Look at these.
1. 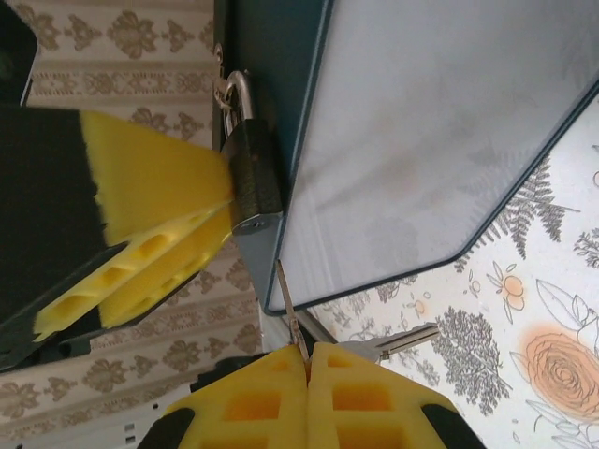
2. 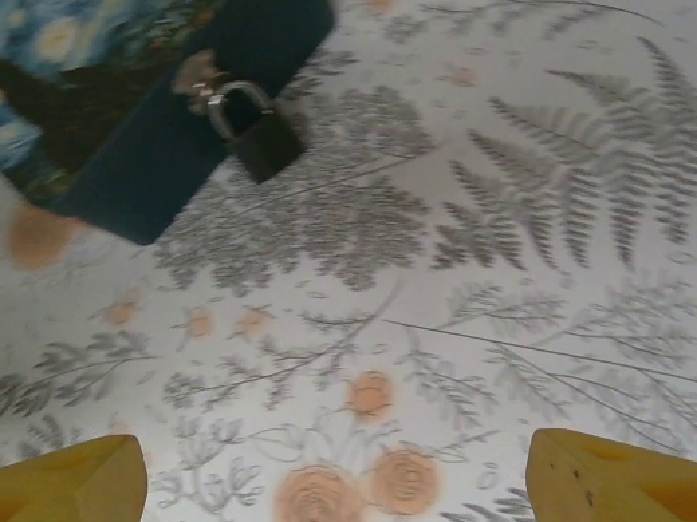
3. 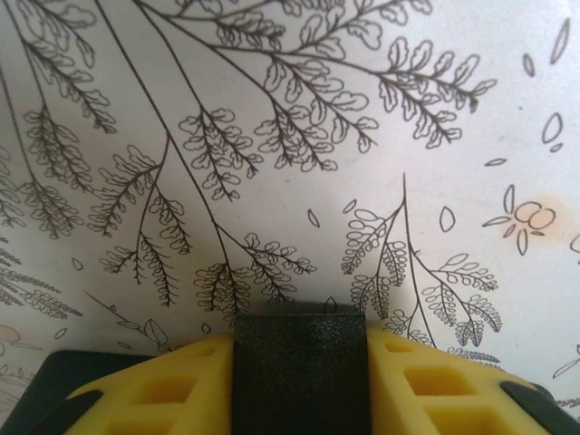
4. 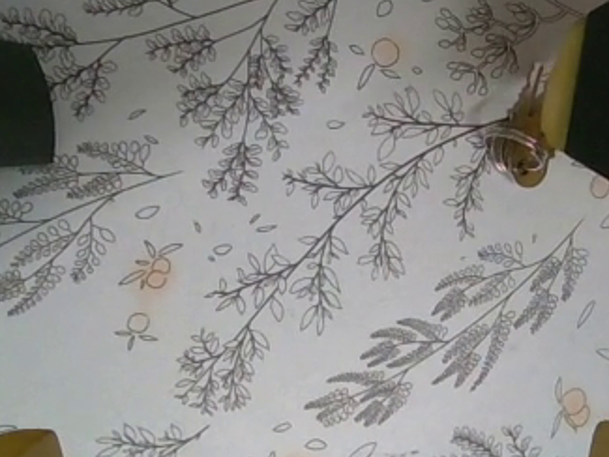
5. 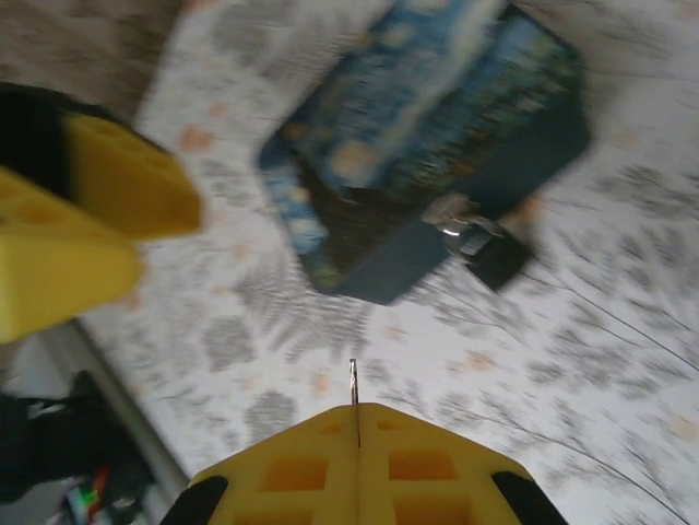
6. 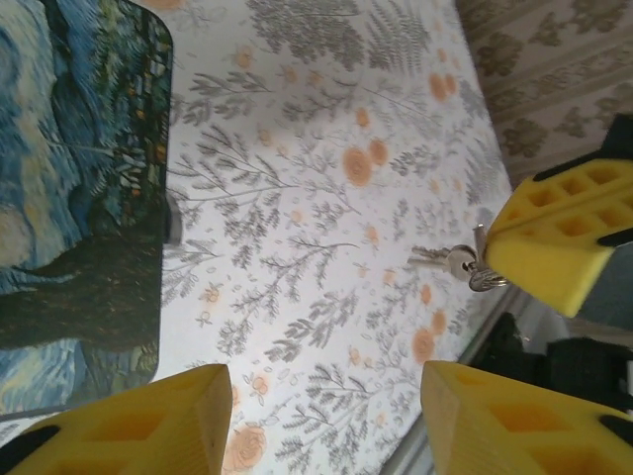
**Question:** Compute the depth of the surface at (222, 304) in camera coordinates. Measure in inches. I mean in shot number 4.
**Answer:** 8.3 inches

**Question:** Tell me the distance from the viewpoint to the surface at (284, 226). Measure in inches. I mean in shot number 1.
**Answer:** 4.7 inches

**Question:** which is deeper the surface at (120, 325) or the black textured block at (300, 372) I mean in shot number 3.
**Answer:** the surface at (120, 325)

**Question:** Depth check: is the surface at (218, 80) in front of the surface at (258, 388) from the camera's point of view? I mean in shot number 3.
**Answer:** yes

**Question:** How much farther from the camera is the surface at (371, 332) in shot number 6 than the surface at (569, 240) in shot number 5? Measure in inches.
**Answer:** 4.8 inches

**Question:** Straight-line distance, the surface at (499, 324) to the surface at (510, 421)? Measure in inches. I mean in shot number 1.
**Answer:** 2.2 inches

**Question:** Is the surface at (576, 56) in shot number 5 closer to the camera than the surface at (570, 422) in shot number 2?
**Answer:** yes

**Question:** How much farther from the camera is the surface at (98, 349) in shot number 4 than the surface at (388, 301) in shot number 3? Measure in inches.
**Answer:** 4.4 inches

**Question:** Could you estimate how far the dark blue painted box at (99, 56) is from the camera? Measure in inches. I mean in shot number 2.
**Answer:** 8.6 inches

